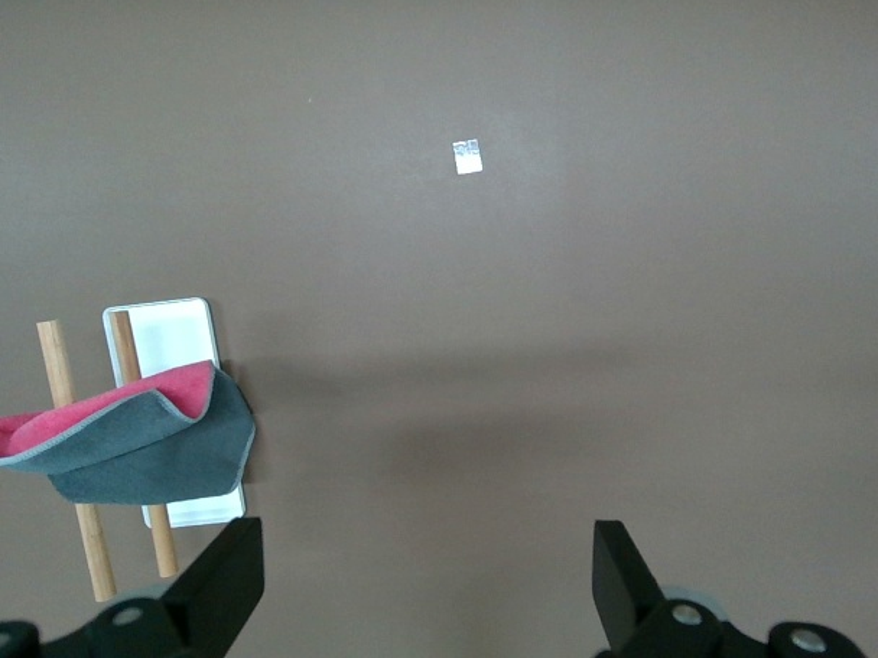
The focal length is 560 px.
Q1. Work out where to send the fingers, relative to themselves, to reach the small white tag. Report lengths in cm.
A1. right by 1.0 cm, then up by 18.9 cm, then forward by 39.6 cm

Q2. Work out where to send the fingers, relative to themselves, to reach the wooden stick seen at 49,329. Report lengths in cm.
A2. left by 31.6 cm, then up by 2.9 cm, then forward by 27.3 cm

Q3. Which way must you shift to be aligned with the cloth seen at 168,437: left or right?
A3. left

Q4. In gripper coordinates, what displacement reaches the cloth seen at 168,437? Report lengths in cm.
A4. left by 25.0 cm, then down by 7.0 cm, then forward by 31.5 cm

